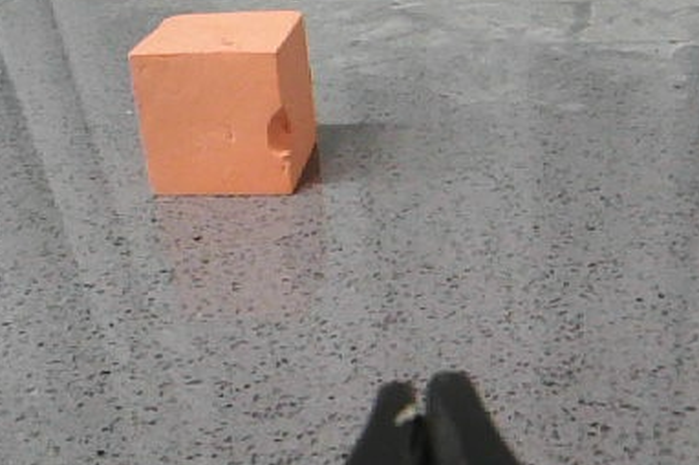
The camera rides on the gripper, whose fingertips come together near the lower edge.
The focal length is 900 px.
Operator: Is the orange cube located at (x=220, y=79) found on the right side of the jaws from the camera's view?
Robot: no
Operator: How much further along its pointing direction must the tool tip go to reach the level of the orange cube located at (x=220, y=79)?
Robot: 0.250 metres
